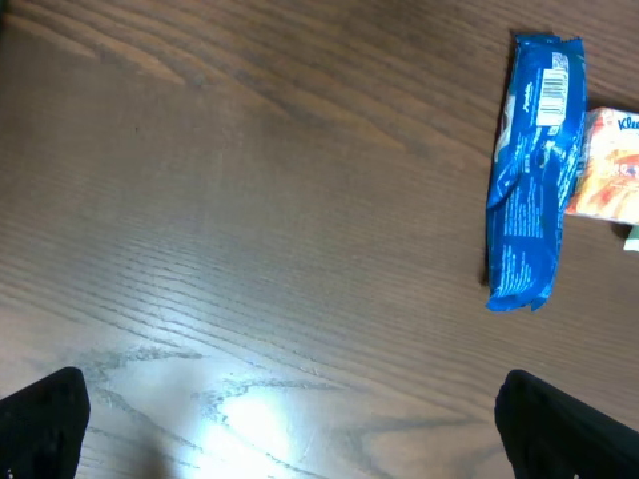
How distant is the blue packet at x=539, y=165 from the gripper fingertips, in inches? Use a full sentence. The separation between the fingertips and the blue packet at x=539, y=165 measures 10.9 inches.
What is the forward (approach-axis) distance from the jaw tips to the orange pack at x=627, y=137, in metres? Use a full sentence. In the gripper's forward direction, the gap from the tips to the orange pack at x=627, y=137 measures 0.220 metres.
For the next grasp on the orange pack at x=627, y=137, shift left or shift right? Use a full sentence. To reach the orange pack at x=627, y=137, the hand has to go right.
